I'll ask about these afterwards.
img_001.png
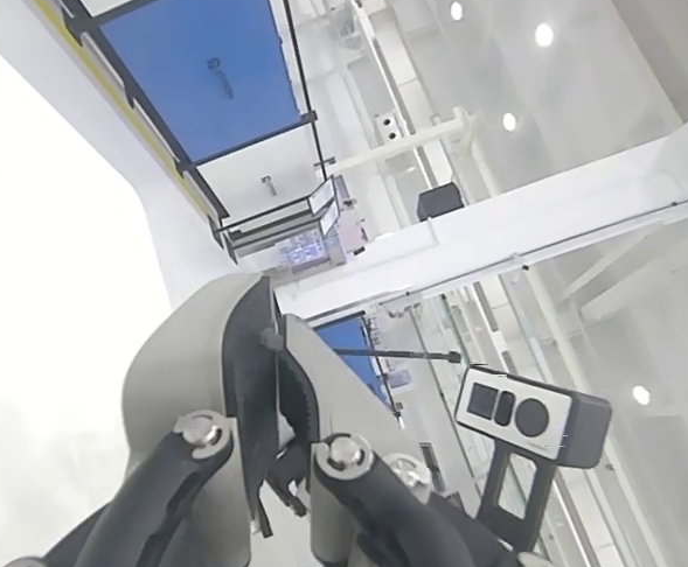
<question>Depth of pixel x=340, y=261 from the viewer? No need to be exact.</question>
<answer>3.6 m</answer>
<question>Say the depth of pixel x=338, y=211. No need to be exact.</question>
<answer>3.4 m</answer>
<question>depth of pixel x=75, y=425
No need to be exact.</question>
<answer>0.4 m</answer>
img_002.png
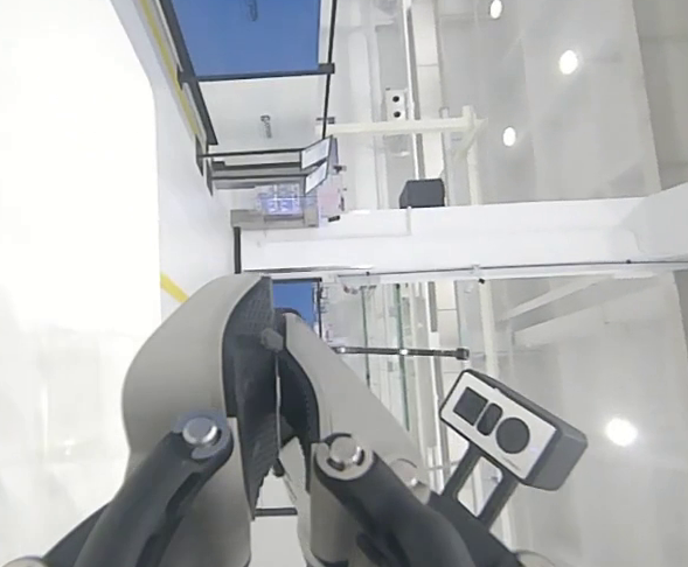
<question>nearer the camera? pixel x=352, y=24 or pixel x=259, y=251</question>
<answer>pixel x=259, y=251</answer>
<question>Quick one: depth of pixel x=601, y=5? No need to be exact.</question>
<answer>4.1 m</answer>
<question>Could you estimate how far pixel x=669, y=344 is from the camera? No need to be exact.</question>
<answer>3.7 m</answer>
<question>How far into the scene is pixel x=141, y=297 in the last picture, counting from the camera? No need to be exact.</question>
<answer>0.6 m</answer>
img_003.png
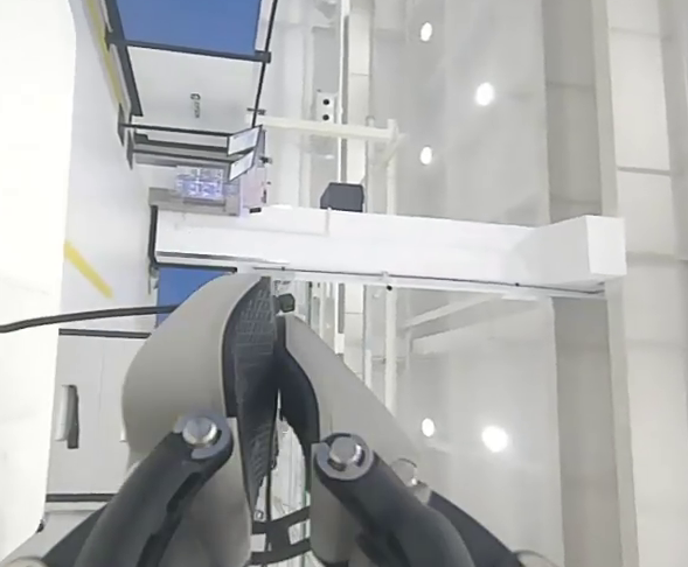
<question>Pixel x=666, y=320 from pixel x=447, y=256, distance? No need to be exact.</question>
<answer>1.4 m</answer>
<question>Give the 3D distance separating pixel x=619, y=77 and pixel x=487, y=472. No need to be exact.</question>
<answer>3.0 m</answer>
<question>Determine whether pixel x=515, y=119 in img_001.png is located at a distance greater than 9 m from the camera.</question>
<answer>no</answer>
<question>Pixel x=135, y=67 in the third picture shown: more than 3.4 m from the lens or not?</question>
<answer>no</answer>
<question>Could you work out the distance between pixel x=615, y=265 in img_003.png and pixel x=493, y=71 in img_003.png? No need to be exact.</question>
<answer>1.9 m</answer>
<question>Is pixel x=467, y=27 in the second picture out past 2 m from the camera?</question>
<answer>yes</answer>
